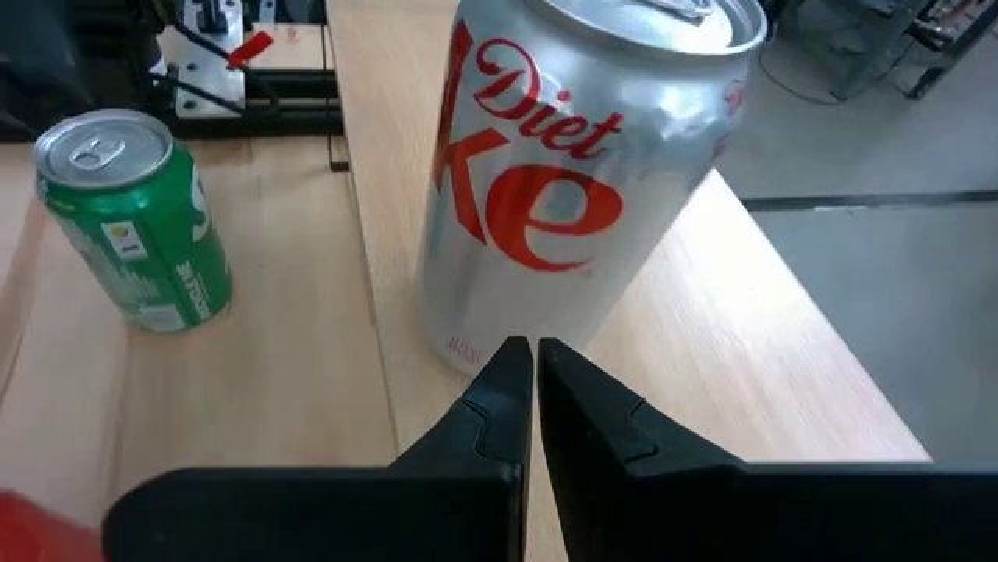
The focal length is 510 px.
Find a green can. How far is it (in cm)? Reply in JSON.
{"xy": [119, 181], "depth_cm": 22.5}
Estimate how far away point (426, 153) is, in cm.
24.1
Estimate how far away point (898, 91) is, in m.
2.866
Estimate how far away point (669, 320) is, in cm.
20.8
